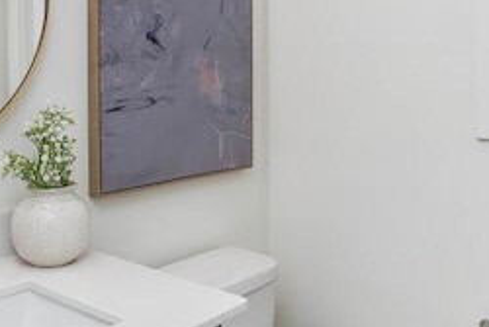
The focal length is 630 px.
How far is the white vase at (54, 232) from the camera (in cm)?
124.8
